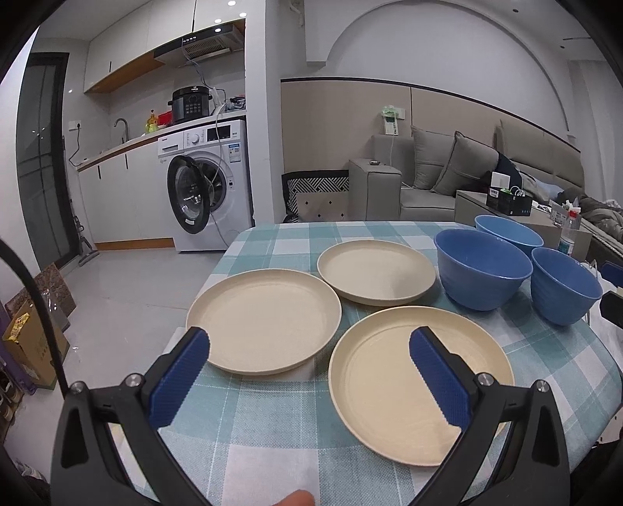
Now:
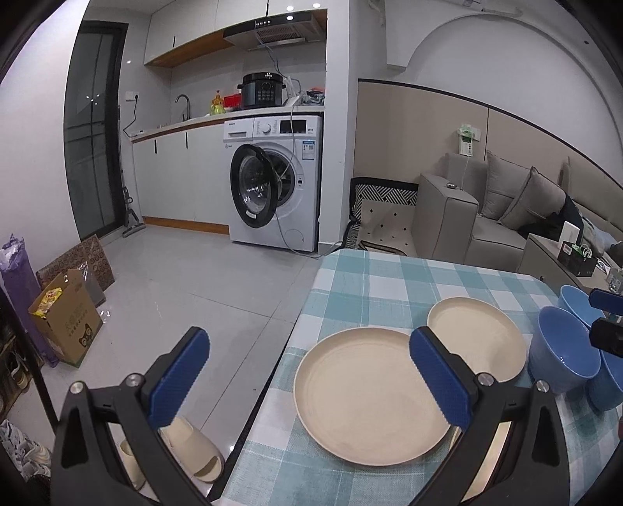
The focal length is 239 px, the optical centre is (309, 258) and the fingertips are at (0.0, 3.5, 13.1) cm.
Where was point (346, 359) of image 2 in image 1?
[240, 297]
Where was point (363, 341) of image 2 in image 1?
[259, 281]
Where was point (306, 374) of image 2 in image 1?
[202, 311]
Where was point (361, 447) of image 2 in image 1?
[250, 363]
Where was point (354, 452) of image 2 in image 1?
[245, 364]
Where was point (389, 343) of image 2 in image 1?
[283, 279]
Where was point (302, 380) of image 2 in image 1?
[198, 316]
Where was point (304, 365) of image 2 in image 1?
[198, 304]
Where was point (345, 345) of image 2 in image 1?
[242, 286]
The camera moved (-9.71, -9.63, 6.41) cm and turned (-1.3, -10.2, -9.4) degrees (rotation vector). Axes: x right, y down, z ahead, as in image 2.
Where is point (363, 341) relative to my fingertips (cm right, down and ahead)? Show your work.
In image 1: (259, 281)
Lens distortion: too large to triangulate
Depth ≈ 31.9 cm
Right of the camera ≈ 7.6 cm
Down from the camera ≈ 11.8 cm
Offset = (right, down, depth) - fingertips = (7.6, 11.8, 31.9) - (0.0, 3.5, 13.1) = (7.6, 8.3, 18.8) cm
Is that point where the fingertips would close? no
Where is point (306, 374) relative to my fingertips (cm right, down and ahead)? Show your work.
In image 1: (202, 311)
Lens distortion: too large to triangulate
Depth ≈ 26.7 cm
Right of the camera ≈ -0.4 cm
Down from the camera ≈ 14.1 cm
Offset = (right, down, depth) - fingertips = (-0.4, 14.1, 26.7) - (0.0, 3.5, 13.1) = (-0.4, 10.6, 13.6) cm
Is that point where the fingertips would close? no
